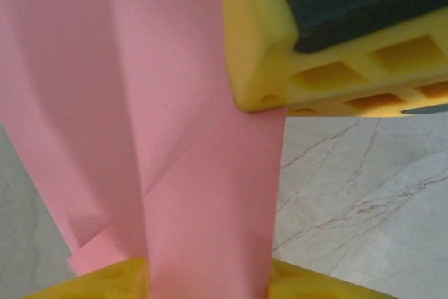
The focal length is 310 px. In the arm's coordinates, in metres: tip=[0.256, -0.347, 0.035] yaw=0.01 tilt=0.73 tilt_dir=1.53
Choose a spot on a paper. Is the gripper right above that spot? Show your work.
Paper: at (106, 87)
Spot straight below the gripper: (199, 274)
Offset right in the picture ≈ -0.032 m
Offset up in the picture ≈ 0.063 m
Picture right, in the arm's axes = (cos(yaw), sin(yaw)) = (cos(0.01), sin(0.01)) = (1.000, 0.010)
Picture up, in the arm's axes = (-sin(yaw), cos(yaw)) = (-0.010, 1.000)
Move = offset right × picture right + offset up × picture up = -0.032 × (1.000, 0.010) + 0.063 × (-0.010, 1.000) = (-0.033, 0.063) m
Target = tip + move = (0.256, -0.347) + (-0.033, 0.063) = (0.223, -0.284) m
Distance to move = √((-0.033)² + 0.063²) = 0.071 m
Lined up (within 0.02 m)? 0.071 ≥ 0.02, so no
